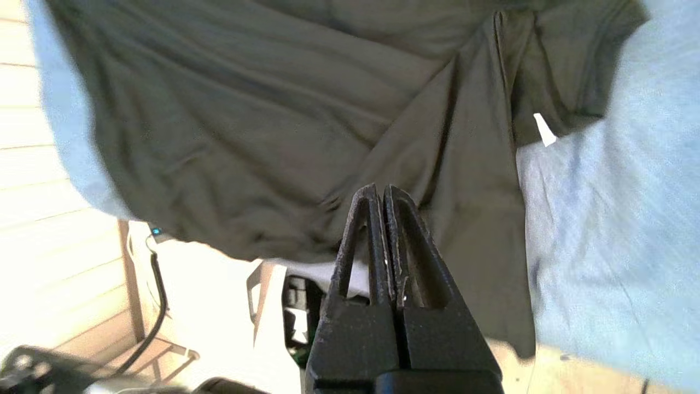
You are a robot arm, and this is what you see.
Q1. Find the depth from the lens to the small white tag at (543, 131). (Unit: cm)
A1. Somewhere near 28.3 centimeters.

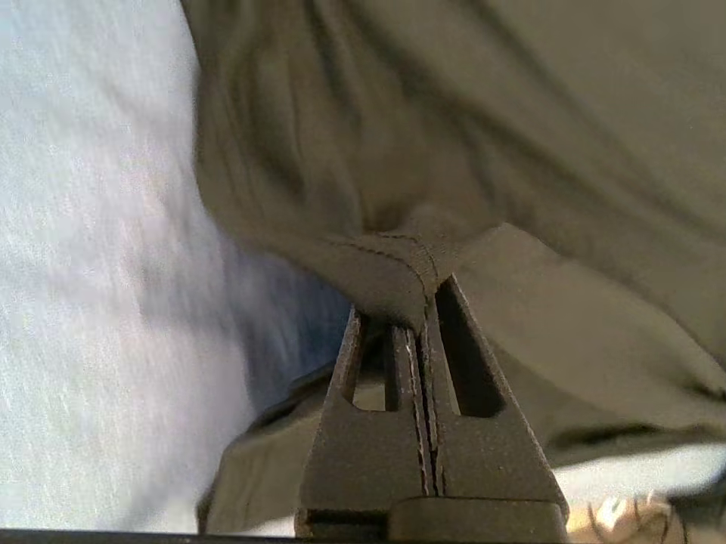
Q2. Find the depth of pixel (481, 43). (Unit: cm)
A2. Somewhere near 22.9 centimeters.

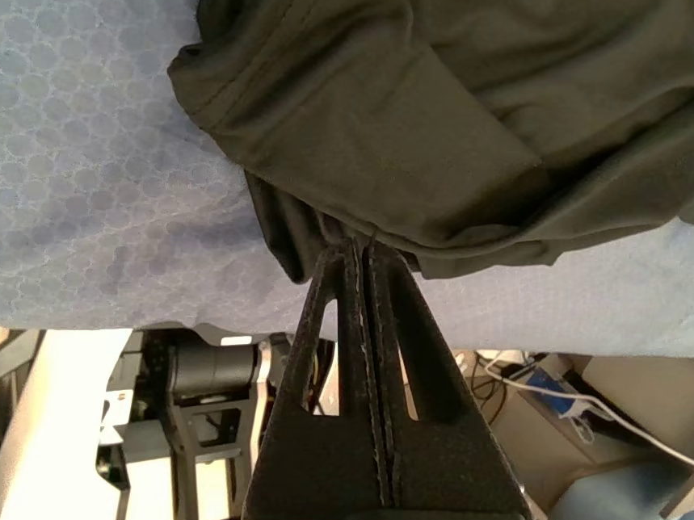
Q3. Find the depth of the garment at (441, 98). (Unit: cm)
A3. Somewhere near 18.3 centimeters.

